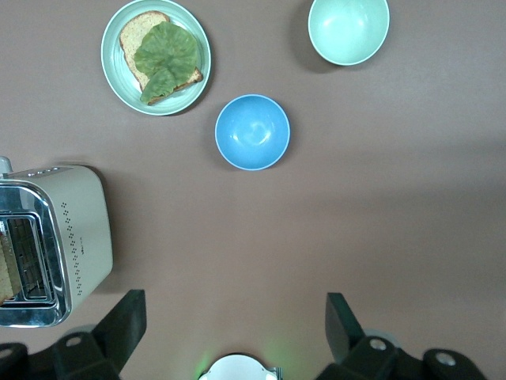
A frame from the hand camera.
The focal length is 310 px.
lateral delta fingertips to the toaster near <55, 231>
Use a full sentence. I need to move sideways to line up with the toaster near <55, 231>, and the move is 30.2 cm to the left.
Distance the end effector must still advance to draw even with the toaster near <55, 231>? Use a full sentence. Along the tool axis, the toaster near <55, 231> sits beyond the tool tip by 30.8 cm.
